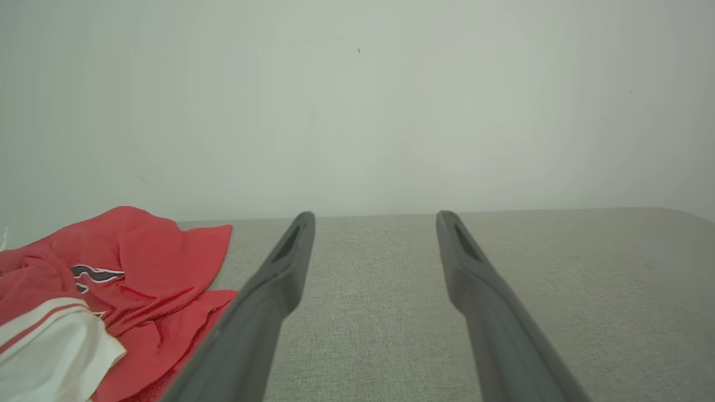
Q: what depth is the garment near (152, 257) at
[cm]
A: roughly 34.4 centimetres
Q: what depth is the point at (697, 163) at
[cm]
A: roughly 67.4 centimetres
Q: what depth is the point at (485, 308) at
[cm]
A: roughly 7.0 centimetres
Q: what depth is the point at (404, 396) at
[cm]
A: roughly 21.0 centimetres
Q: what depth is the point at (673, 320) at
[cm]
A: roughly 26.6 centimetres
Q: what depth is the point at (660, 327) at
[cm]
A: roughly 25.9 centimetres
